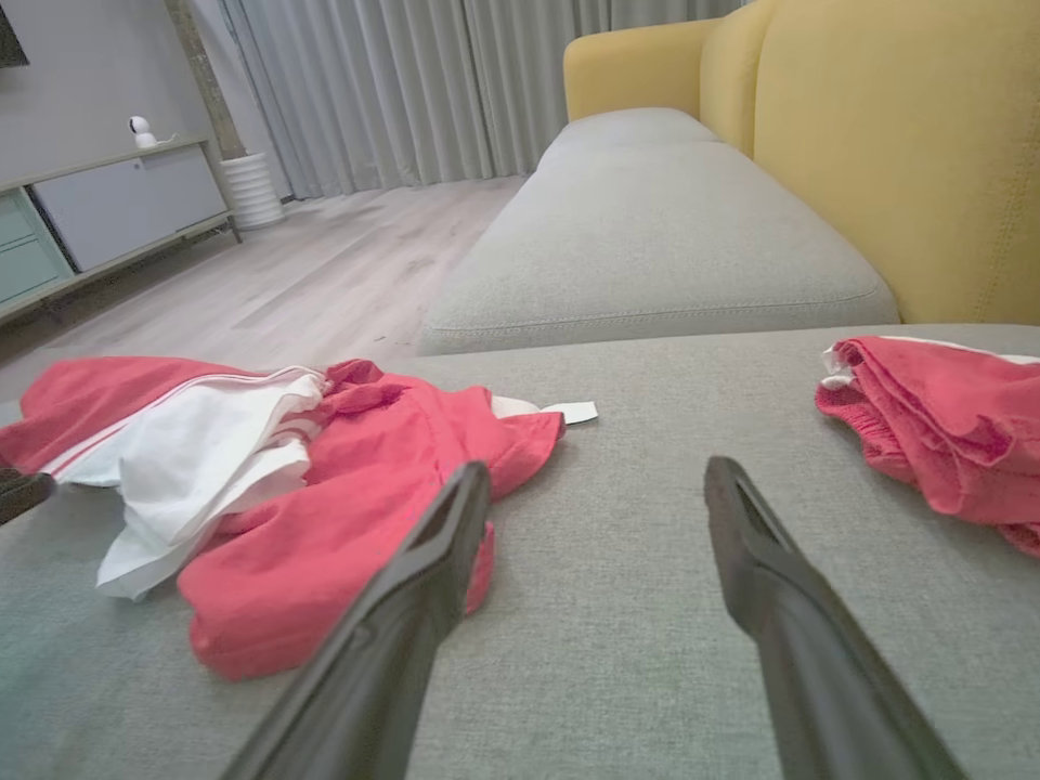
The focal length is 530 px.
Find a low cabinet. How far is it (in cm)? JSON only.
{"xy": [59, 229], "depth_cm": 178.5}
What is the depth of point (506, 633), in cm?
20.4
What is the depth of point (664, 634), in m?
0.197
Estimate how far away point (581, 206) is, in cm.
83.9
